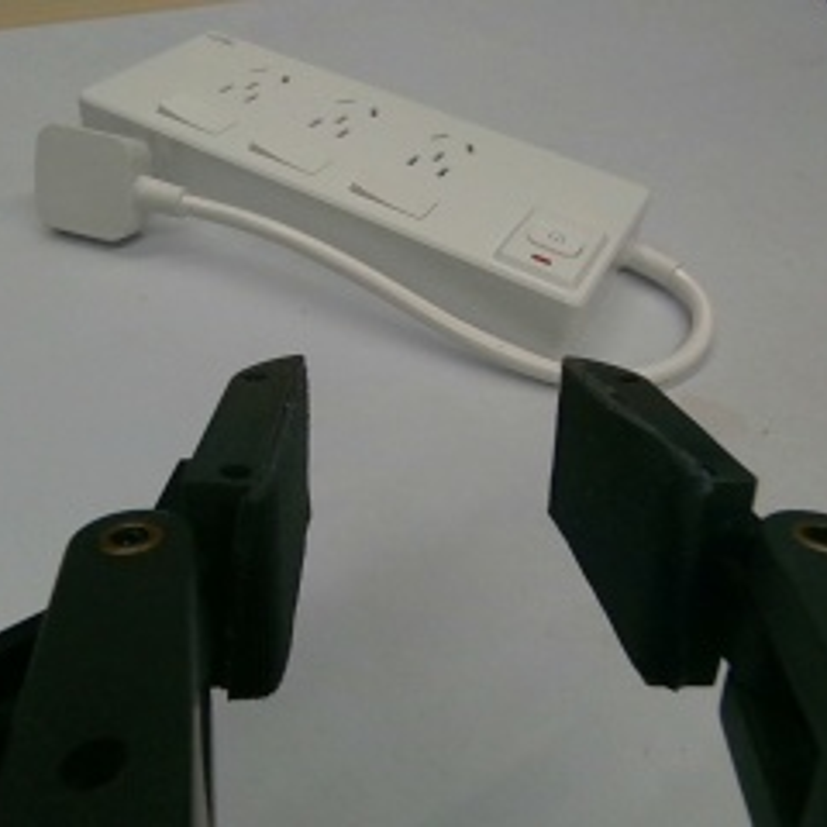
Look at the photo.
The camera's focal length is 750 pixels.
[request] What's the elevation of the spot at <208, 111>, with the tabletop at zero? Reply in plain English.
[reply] Its height is 2.6 cm.
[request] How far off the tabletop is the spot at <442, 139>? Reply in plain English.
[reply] Its height is 2.5 cm.
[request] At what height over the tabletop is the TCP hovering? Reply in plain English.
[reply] The tips are 8.7 cm up.
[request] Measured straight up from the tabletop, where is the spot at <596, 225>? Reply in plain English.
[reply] Its height is 2.7 cm.
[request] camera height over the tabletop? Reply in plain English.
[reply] It's 17.0 cm up.
